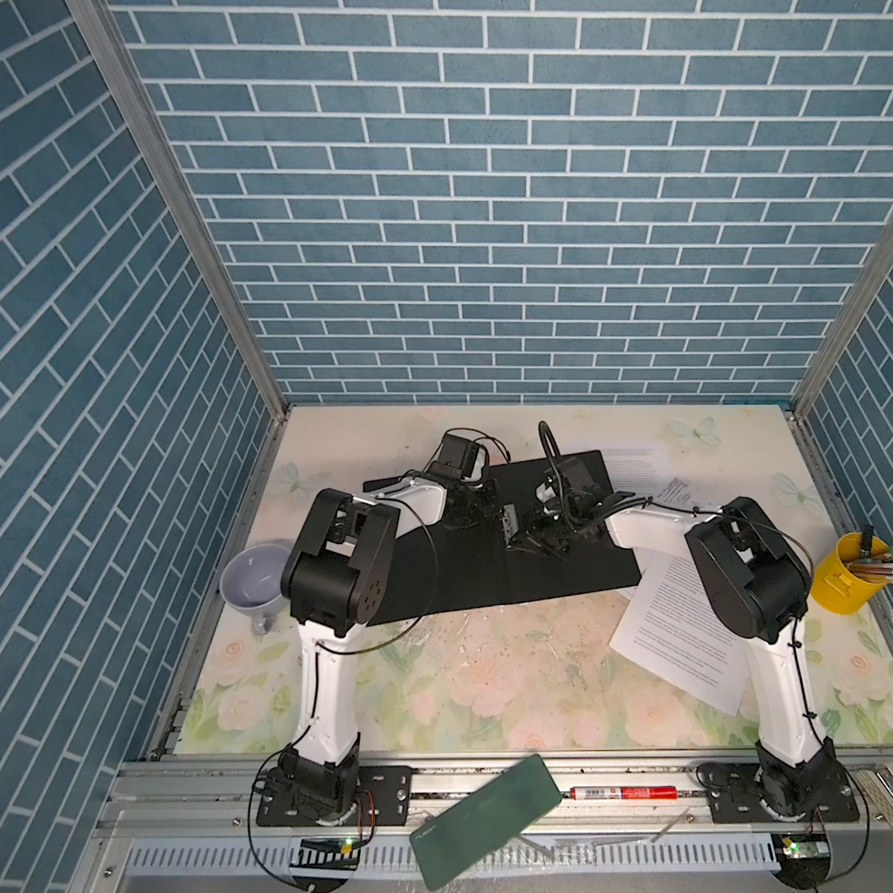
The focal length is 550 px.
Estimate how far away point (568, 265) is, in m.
1.015
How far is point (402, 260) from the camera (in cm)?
100.5
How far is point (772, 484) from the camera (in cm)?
110.9
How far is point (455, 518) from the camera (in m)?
0.919
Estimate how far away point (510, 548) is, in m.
0.995
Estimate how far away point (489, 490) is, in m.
0.959
